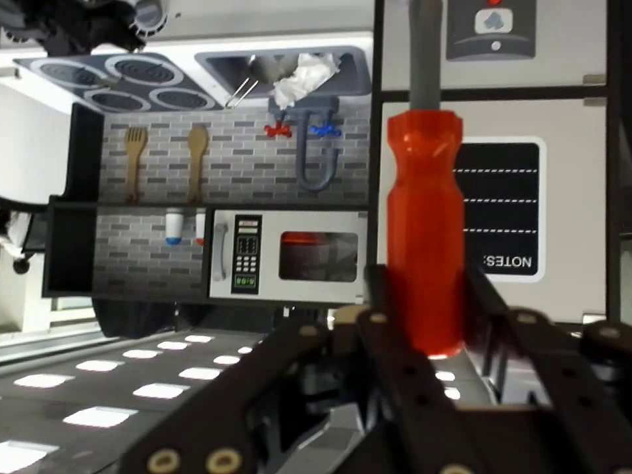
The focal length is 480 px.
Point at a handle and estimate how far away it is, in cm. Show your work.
Pixel: (218, 272)
Edges: (217, 281), (220, 223)
Span in pixels = √((220 − 217)² + (281 − 223)²) = 58 px
Actual span ≈ 10.2 cm
Distance from the camera = focal length × actual span / span in pixels = 480 × 10.2 / 58 = 84.4 cm
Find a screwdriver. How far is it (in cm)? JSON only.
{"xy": [426, 212], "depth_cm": 15.8}
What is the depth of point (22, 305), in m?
4.851
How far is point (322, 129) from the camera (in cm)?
89.2
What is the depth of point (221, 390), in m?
0.097
